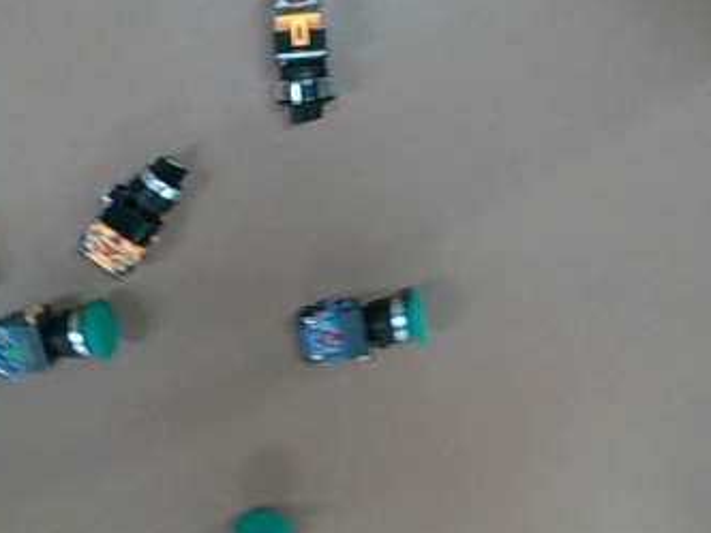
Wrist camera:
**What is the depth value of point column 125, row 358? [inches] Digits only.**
21.7

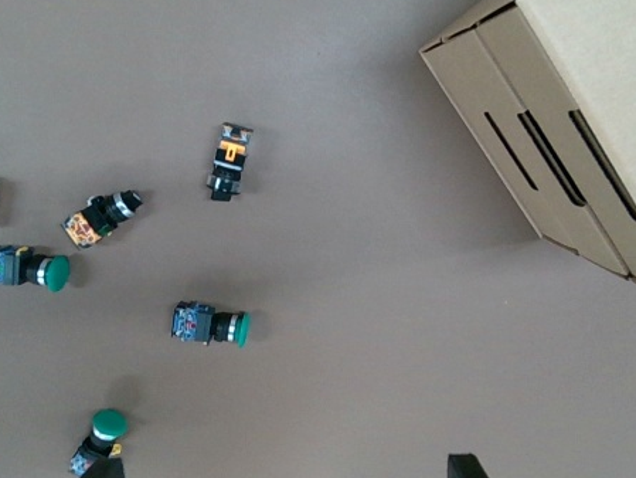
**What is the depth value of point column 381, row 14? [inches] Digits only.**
21.5

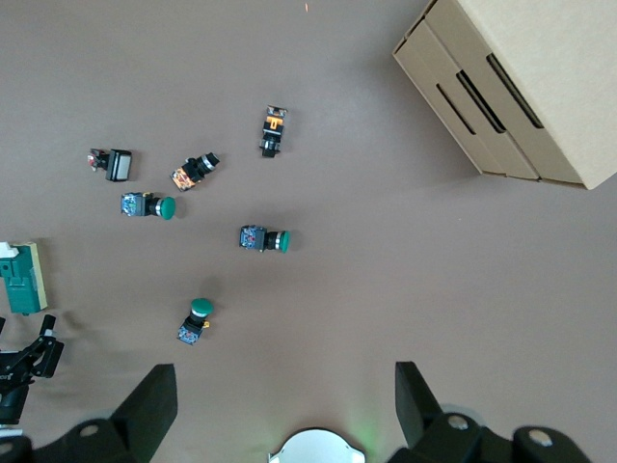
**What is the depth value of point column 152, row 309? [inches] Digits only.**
26.3

